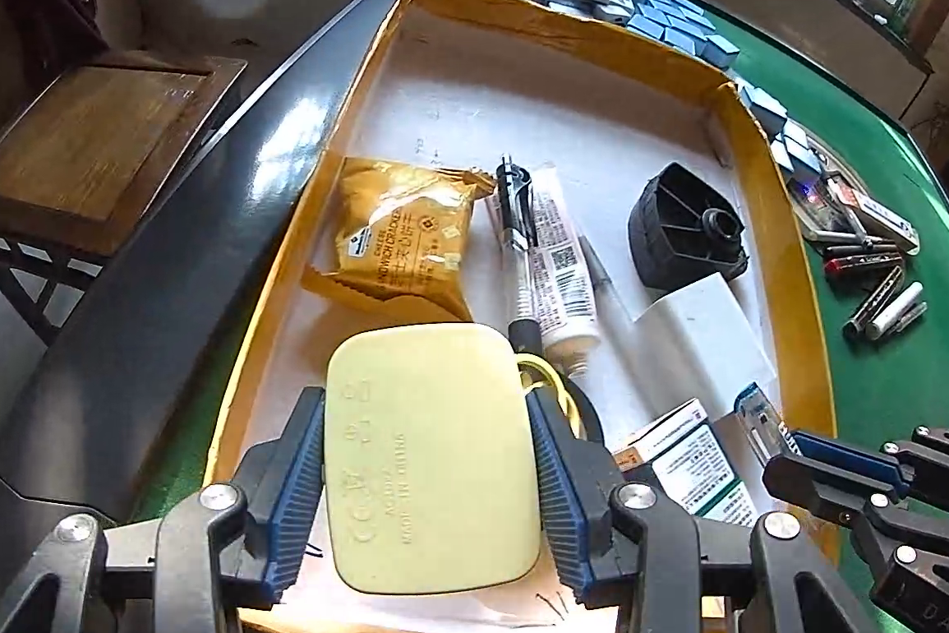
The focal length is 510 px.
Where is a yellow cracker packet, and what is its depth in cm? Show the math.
Location: (398, 240)
Endpoints: (336, 214), (465, 245)
Size in the image = sqrt((465 - 336)^2 + (245 - 214)^2) = 133 px
True size: about 5.1 cm
Depth = focal length * true size / size in the image = 510 * 5.1 / 133 = 19.6 cm
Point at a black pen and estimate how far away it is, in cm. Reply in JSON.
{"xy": [513, 215], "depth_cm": 20.9}
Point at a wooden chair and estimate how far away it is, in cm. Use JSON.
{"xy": [74, 141], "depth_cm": 59.4}
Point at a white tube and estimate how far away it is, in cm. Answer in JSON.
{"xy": [559, 265], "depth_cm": 19.9}
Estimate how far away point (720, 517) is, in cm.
13.5
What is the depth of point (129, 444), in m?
0.149
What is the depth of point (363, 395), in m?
0.108
